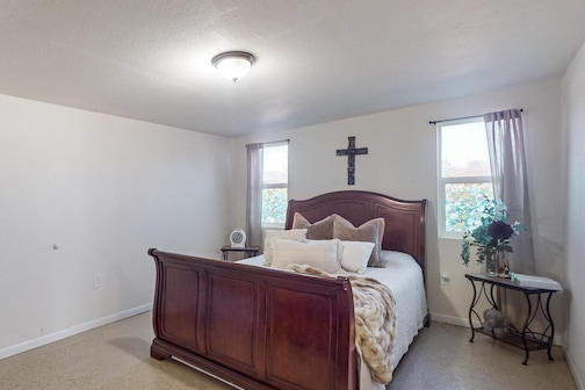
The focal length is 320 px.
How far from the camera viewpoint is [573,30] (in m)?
2.05

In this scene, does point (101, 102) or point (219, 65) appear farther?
point (101, 102)

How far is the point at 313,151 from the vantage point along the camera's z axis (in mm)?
4344

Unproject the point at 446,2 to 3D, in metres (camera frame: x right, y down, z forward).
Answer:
(0.76, -0.96, 1.68)

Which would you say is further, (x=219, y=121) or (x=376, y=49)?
(x=219, y=121)

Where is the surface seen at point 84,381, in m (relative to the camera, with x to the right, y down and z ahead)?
(-1.55, 1.38, 2.30)

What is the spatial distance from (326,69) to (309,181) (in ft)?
6.69

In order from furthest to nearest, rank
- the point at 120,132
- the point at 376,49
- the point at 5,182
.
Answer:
the point at 120,132 → the point at 5,182 → the point at 376,49

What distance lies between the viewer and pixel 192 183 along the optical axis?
14.6 feet

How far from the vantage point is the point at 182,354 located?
2.48 m

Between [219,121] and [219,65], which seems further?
[219,121]

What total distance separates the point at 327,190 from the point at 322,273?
1.95 metres

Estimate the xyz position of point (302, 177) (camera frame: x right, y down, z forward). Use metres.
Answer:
(0.12, -0.24, 4.42)

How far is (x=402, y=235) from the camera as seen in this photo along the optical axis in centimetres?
356

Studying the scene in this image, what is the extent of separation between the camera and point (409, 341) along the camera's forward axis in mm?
2685

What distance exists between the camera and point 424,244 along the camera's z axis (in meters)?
3.44

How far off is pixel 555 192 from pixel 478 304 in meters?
1.23

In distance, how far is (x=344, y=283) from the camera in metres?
1.77

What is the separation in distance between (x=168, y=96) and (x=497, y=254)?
3332mm

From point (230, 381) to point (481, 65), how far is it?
2.91 metres

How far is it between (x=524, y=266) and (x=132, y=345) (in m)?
3.62

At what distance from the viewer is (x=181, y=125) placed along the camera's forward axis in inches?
164

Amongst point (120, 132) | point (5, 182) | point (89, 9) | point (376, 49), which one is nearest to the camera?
point (89, 9)
